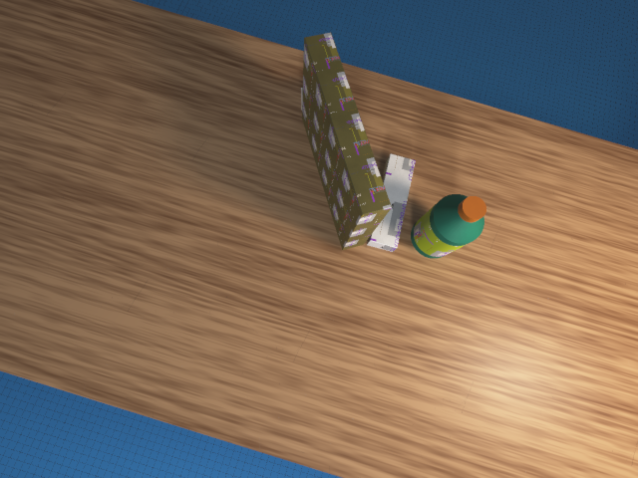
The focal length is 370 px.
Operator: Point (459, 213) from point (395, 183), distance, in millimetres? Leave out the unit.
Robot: 140
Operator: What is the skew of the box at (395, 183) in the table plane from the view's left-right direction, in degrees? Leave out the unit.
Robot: 75
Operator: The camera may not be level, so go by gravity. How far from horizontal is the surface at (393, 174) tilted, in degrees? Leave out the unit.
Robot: 0
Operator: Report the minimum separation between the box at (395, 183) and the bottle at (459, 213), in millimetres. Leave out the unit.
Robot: 22
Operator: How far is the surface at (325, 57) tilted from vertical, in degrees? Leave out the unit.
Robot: 90
